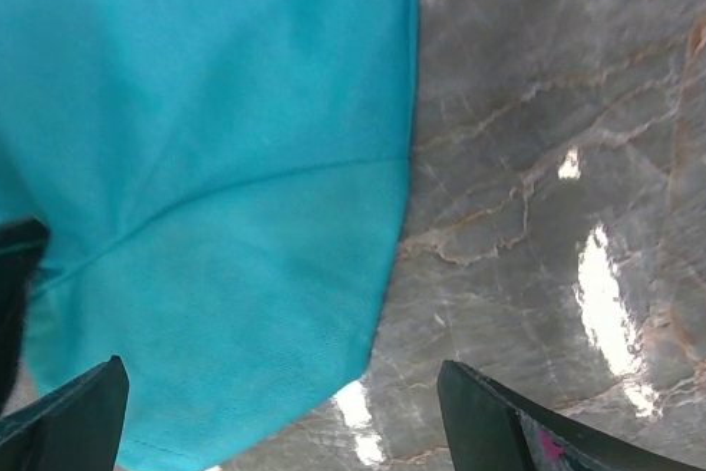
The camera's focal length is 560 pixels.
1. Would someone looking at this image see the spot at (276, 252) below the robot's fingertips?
Nope.
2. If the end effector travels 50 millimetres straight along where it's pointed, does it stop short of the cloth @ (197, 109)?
Yep.
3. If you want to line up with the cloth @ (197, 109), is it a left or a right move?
left
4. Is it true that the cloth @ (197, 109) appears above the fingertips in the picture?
Yep.
